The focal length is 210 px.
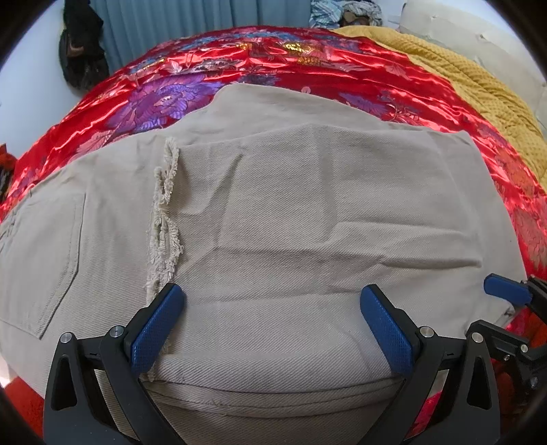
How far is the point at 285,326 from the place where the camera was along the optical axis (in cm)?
8.4

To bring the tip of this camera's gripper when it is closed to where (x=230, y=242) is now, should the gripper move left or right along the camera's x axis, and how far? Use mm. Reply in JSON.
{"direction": "left", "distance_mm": 19}

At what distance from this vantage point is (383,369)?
0.068 m

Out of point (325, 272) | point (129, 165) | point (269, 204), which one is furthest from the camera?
point (129, 165)

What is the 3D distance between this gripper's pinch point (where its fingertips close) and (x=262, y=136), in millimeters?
104

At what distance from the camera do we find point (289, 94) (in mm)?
166

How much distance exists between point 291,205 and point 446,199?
0.125 metres

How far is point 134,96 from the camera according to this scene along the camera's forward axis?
9.60 inches

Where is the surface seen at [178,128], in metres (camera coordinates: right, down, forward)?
(-0.079, -0.084, 0.154)

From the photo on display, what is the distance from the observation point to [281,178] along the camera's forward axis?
126mm

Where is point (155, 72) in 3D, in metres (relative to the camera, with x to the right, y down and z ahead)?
(-0.233, -0.312, 0.291)

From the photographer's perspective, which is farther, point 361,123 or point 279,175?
point 361,123

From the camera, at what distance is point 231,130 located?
153mm

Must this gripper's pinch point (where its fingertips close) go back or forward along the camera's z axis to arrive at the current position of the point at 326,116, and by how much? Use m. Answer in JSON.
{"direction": "forward", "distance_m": 0.035}

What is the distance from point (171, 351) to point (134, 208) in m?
0.085

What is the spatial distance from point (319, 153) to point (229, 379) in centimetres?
14.3

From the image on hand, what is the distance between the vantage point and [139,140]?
5.82 inches

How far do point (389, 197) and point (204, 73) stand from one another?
13.30 inches

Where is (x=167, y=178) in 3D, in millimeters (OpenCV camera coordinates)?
(-68, -31, 124)

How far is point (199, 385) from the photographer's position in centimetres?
6.8

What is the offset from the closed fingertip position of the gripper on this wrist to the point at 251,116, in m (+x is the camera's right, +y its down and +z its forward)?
(-0.016, -0.126, 0.027)

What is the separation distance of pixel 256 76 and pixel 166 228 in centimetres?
27.8

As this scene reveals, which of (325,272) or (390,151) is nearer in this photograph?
(325,272)

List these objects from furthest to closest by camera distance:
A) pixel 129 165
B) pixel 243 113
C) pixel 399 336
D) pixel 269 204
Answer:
pixel 243 113, pixel 129 165, pixel 269 204, pixel 399 336

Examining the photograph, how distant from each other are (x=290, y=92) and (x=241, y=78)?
0.473ft

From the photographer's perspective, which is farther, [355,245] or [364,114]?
[364,114]

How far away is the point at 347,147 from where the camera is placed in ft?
0.472
